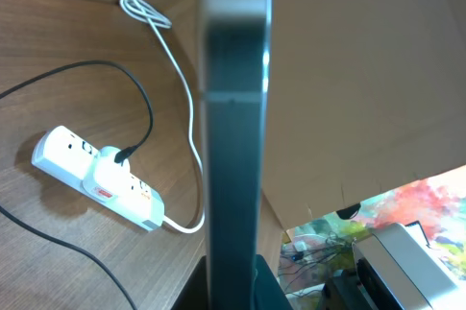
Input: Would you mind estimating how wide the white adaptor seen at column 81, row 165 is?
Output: about 6.8 cm
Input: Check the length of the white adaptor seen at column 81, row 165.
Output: about 20.3 cm
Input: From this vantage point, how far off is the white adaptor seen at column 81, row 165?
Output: about 39.1 cm
